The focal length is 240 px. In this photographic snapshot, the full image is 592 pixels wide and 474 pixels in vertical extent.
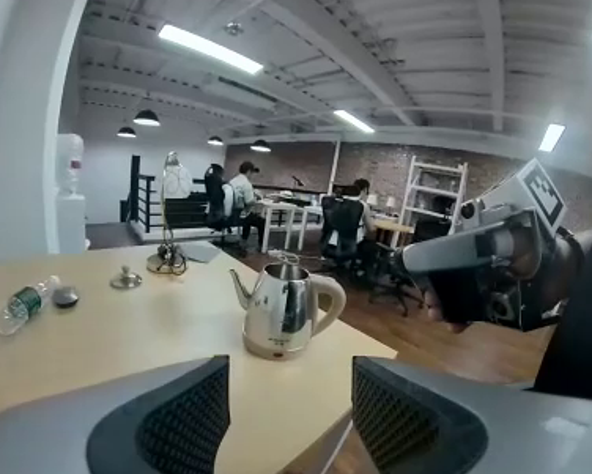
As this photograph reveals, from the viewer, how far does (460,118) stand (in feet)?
12.191

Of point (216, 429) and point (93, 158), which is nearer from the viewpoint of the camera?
point (216, 429)

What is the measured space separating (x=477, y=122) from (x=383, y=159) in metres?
1.967

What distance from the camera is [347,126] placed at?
197.81 inches

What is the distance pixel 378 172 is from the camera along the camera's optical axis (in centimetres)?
479.2

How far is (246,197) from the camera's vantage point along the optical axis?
311.7cm

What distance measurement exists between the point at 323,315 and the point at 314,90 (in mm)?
4625

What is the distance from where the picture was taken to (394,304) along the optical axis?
253.4 cm

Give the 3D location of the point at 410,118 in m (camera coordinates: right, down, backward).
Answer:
(2.075, -2.157, -3.902)

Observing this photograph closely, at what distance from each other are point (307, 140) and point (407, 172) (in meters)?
2.306

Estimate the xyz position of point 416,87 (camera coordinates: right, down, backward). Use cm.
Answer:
(188.6, -234.8, -320.1)

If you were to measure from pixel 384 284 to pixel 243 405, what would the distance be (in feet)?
9.247

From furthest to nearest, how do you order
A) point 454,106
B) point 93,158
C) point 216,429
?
point 93,158
point 454,106
point 216,429

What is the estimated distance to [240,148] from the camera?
549.6cm

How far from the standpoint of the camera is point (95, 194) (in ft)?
13.895

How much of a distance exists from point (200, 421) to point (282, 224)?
4.200 metres

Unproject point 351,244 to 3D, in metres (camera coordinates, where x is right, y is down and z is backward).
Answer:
(0.586, 0.080, -2.459)

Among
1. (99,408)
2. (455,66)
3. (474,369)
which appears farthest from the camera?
(455,66)

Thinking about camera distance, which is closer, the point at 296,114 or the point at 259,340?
the point at 259,340

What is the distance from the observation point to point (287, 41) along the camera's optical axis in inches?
104.24

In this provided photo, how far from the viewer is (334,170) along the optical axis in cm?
527.7

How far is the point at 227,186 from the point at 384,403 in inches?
119.24

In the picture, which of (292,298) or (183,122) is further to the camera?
(183,122)
